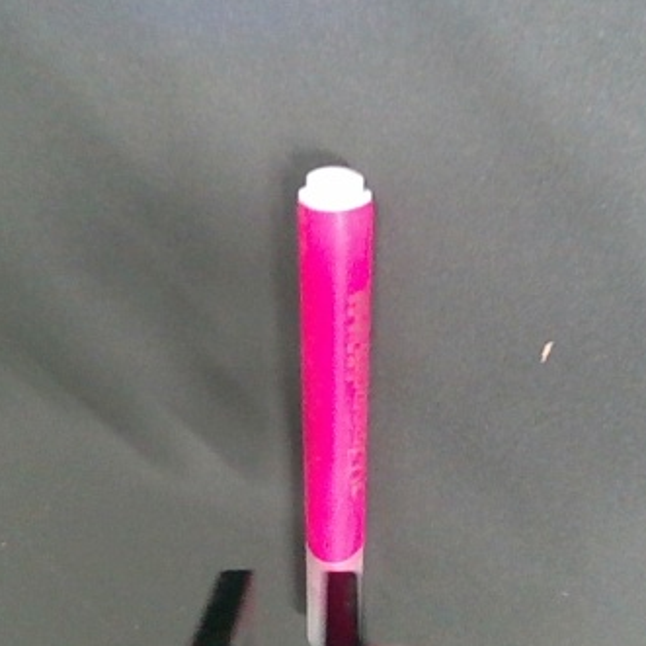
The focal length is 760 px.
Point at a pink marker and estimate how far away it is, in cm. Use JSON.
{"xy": [334, 200], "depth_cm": 15.2}
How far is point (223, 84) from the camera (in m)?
0.155
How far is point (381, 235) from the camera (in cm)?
16.5
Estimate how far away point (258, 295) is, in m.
0.175
